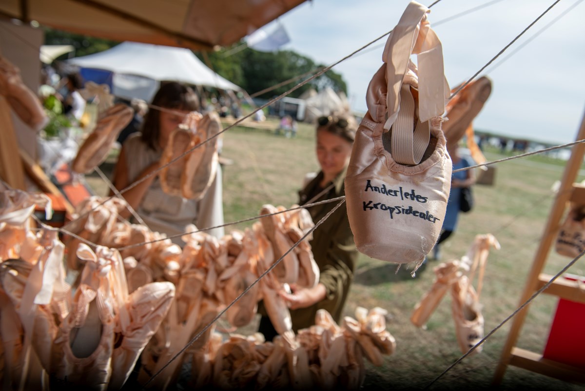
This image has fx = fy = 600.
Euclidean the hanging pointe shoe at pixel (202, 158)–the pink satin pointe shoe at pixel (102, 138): 40 centimetres
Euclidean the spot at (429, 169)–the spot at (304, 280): 56 centimetres
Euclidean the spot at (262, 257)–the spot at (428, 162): 61 centimetres
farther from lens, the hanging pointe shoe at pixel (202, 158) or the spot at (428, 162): The hanging pointe shoe at pixel (202, 158)
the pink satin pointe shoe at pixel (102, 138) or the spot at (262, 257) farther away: The pink satin pointe shoe at pixel (102, 138)
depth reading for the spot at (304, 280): 155 centimetres
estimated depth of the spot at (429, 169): 111 centimetres
